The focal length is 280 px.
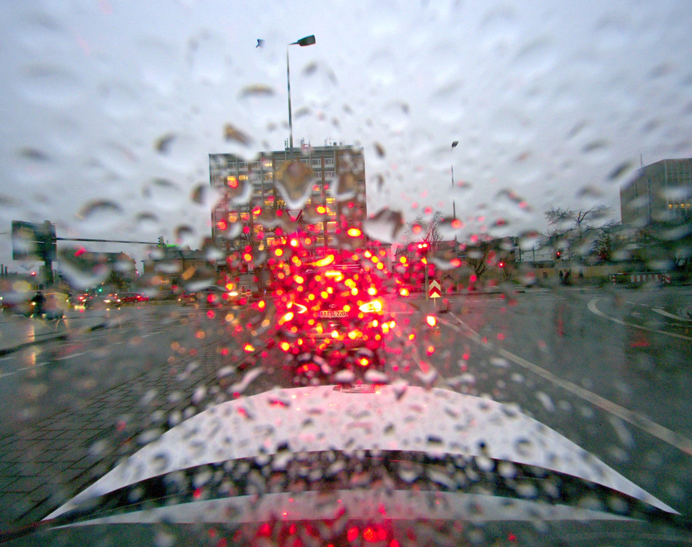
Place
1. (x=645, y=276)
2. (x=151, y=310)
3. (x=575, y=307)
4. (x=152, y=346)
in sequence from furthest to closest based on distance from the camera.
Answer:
(x=151, y=310) > (x=645, y=276) > (x=575, y=307) > (x=152, y=346)

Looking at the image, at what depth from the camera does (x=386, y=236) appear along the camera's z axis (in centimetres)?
1585

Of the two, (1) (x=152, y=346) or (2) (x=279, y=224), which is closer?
(1) (x=152, y=346)

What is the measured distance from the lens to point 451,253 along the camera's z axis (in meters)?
15.0

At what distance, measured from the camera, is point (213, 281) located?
66.7m

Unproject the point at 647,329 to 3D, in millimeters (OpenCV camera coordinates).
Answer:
(7897, 1439, 7258)

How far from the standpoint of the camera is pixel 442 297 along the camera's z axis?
12276 mm

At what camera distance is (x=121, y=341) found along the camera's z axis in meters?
8.30

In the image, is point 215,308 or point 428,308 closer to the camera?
point 428,308

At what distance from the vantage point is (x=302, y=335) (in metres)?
4.83

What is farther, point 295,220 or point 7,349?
point 295,220

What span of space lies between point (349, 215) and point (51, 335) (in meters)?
11.9

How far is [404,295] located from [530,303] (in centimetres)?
632

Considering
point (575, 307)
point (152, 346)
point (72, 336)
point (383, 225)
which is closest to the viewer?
point (152, 346)

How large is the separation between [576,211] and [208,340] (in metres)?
57.1

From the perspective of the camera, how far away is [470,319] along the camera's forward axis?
1172cm

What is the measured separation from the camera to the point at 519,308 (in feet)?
38.2

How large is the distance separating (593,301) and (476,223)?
267 inches

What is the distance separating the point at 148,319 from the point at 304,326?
2364 inches

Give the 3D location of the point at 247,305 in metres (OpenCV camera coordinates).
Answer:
(-9.98, 3.17, 28.92)

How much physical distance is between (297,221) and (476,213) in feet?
25.2

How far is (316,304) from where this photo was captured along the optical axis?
485 centimetres

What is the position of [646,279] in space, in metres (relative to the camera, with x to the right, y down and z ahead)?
(23.21, 0.43, 21.49)
